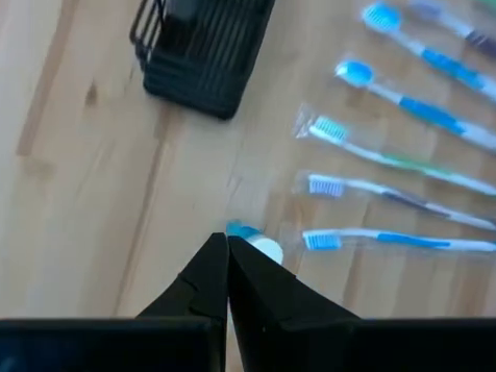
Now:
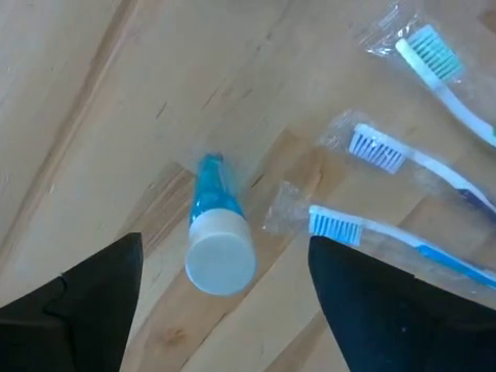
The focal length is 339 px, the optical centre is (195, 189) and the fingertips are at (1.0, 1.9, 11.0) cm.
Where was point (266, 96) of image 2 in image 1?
[251, 178]
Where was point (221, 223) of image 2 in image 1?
[261, 237]
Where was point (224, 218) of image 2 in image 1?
[261, 236]
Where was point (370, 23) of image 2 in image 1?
[292, 124]
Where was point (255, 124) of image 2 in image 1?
[251, 195]
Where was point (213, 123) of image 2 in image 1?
[226, 202]
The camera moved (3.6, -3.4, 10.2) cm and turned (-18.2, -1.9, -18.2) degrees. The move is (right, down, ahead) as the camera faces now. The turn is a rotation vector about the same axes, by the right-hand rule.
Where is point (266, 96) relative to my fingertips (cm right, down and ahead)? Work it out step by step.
In image 1: (251, 178)
Lens distortion: small
Without the rotation = (251, 178) rotated by (18.2, 1.9, 18.2) degrees = (284, 88)
Disparity in x = 284 - 266 = 18 px
Pixels from centre = 284 - 195 = 89 px
Depth = (focal length · move right - pixels from centre · move ahead) / disparity = (339 · 3.6 - 89 · 10.2) / 18 = (1220.4 - 907.8) / 18 = 312.6 / 18 = 17.4 cm
Right of the camera = (x - centre x) · depth / focal length = (266 - 195) · 17.4 / 339 = 3.6 cm
Down from the camera = (y - centre y) · depth / focal length = (96 - 189) · 17.4 / 339 = -4.8 cm
Offset = (right, down, depth) - fingertips = (3.6, -4.8, 17.4) - (1.0, 1.9, 11.0) = (2.6, -6.7, 6.4) cm
Would closing now pinch that exact spot? no
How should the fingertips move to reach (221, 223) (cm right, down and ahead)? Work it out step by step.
In image 1: (261, 237)
Lens distortion: small
Without the rotation = (261, 237) rotated by (18.2, 1.9, 18.2) degrees = (271, 150)
Disparity in y = 150 - 223 = -73 px
Pixels from centre = 150 - 189 = -39 px
Depth = (focal length · move down - pixels from centre · move ahead) / disparity = (339 · (-3.4) - (-39) · 10.2) / (-73) = (-1152.6 - (-397.8)) / (-73) = -754.8 / (-73) = 10.3 cm
Right of the camera = (x - centre x) · depth / focal length = (221 - 195) · 10.3 / 339 = 0.8 cm
Down from the camera = (y - centre y) · depth / focal length = (223 - 189) · 10.3 / 339 = 1.0 cm
Offset = (right, down, depth) - fingertips = (0.8, 1.0, 10.3) - (1.0, 1.9, 11.0) = (-0.2, -0.9, -0.7) cm
Would closing now pinch that exact spot? maybe
